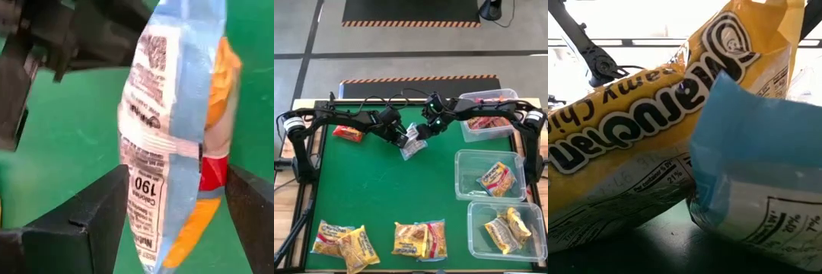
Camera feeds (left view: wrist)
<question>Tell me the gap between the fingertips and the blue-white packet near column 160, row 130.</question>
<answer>Around 2.7 cm to the blue-white packet near column 160, row 130.</answer>
